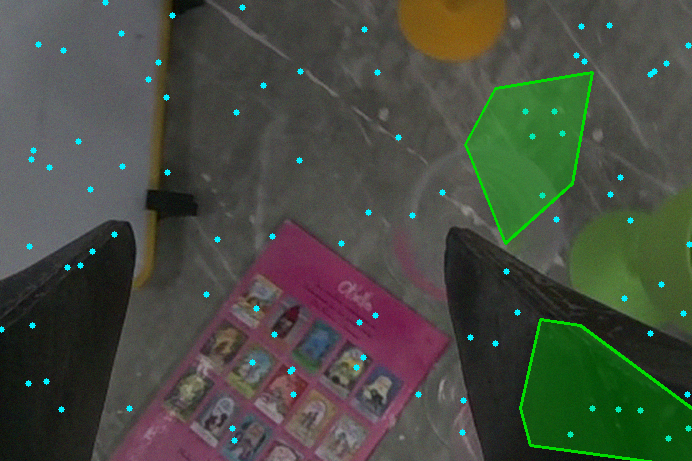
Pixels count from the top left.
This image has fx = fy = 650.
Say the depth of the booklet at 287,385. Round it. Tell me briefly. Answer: Estimated at 0.41 m.
